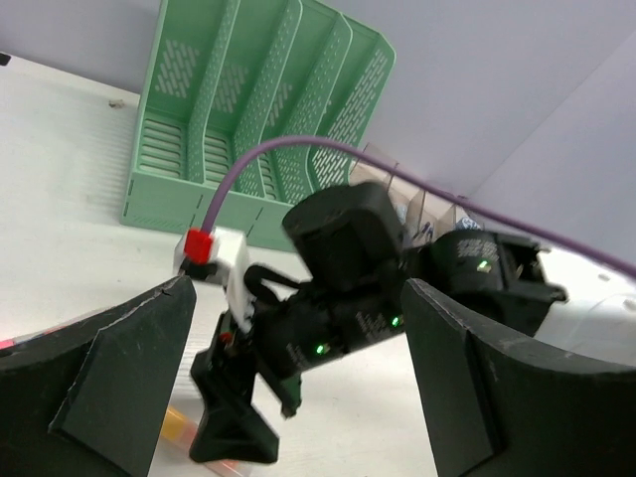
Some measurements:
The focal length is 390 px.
Along the viewing direction, how far away is the spot at pixel (104, 247)? Roughly is fine.
45 centimeters

Determine whether the spot at pixel (219, 67) is positioned at a distance of less than 80 centimeters from the camera. (yes/no)
Yes

Looking at this photo, what's the depth of the spot at pixel (394, 121)? Roughly is fine.
85 centimeters

How far into the scene is the spot at pixel (136, 393), counting from the camera? Roughly is fine.
10 centimeters

